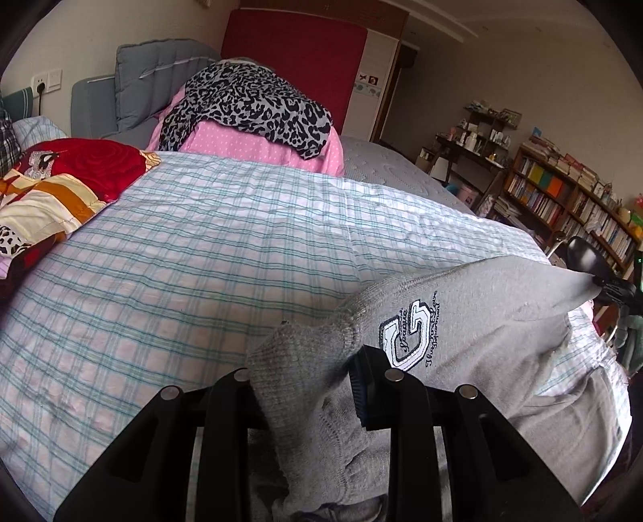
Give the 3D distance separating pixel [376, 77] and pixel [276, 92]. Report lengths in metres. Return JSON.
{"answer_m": 3.21}
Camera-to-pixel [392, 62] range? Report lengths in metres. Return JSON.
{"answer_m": 2.68}
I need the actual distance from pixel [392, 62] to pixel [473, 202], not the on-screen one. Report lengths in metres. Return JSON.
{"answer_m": 2.45}
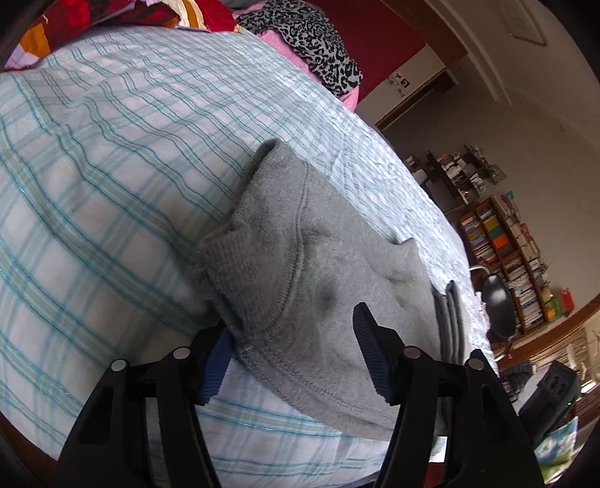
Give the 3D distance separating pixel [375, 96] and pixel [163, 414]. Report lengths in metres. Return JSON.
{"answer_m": 4.12}
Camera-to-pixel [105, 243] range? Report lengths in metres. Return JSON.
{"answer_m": 0.08}
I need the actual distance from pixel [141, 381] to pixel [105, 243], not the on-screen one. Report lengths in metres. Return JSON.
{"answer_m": 0.06}
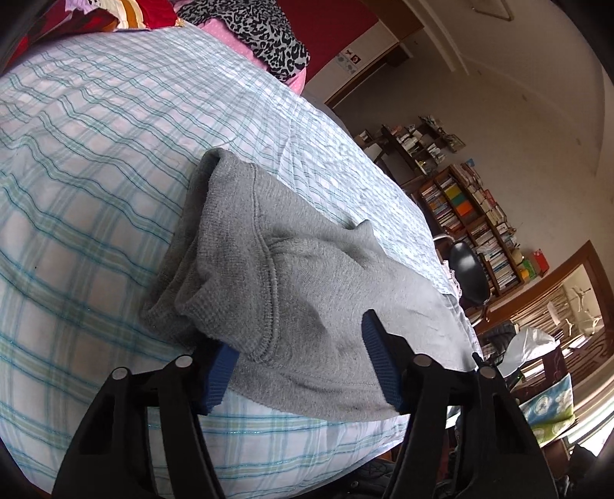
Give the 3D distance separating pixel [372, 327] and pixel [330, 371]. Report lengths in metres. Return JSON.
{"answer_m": 0.05}
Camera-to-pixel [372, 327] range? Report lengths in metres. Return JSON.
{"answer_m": 0.10}
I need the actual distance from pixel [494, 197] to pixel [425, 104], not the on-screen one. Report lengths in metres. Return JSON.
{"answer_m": 2.20}
